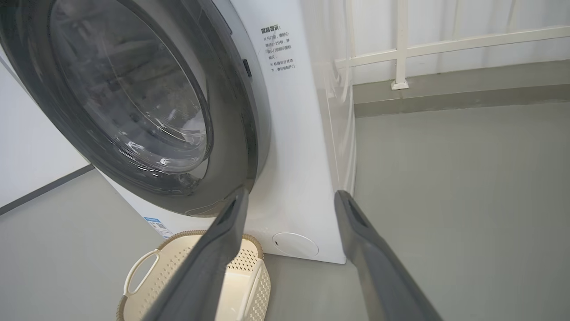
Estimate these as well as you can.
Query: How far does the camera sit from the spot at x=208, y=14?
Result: 19.5 cm
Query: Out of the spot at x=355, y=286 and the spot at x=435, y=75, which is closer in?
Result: The spot at x=355, y=286
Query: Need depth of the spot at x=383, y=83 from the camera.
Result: 95.4 cm
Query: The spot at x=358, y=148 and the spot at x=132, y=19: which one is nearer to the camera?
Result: The spot at x=132, y=19
